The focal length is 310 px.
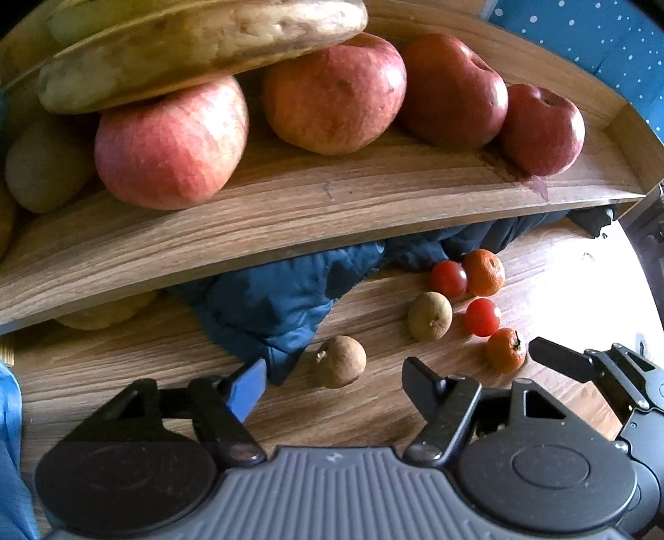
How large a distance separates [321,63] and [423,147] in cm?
8.2

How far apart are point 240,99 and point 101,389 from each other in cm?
17.7

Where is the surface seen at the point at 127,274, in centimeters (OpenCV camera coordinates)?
(-8.6, -0.5, 10.6)

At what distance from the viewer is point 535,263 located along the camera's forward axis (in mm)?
225

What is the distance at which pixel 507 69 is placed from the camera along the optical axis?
16.3cm

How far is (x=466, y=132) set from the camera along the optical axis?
0.135 meters

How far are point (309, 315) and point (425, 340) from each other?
0.070 metres

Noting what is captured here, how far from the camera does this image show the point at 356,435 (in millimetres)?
158

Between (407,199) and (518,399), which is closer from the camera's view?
(518,399)

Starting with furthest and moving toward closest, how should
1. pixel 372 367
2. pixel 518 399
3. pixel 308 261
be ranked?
pixel 372 367 → pixel 308 261 → pixel 518 399

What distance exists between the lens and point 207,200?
0.402 feet

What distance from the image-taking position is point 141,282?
0.108 metres

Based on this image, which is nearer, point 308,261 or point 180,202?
point 180,202

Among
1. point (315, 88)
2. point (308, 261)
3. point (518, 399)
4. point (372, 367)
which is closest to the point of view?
point (518, 399)

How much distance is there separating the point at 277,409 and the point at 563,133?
22.8 cm

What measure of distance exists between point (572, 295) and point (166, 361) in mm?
323

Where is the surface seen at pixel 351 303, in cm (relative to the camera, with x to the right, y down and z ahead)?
(1.0, 1.0, 18.7)

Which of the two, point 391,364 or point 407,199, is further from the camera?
point 391,364

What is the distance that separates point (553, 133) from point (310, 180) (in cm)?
14.3

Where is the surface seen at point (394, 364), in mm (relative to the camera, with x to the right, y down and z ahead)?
(35, 46, 177)

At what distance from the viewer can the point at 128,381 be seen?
14.6 centimetres

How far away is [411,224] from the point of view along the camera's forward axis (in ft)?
0.454

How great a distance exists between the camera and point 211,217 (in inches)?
4.74
